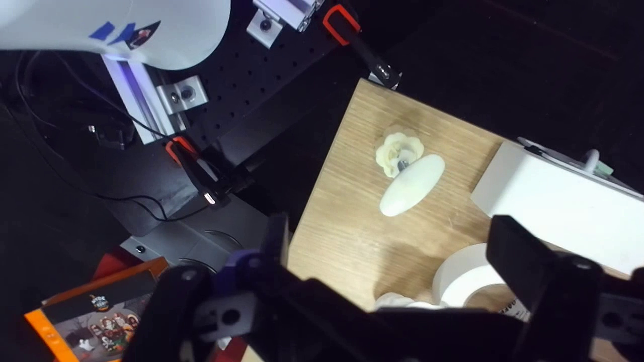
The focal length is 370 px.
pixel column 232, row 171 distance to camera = 20.4 in.
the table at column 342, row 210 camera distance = 18.9 in.
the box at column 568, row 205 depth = 15.3 in.
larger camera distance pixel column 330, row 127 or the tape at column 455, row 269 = Pixel column 330, row 127.
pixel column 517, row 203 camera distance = 15.5 in.
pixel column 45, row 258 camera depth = 62.4 in.
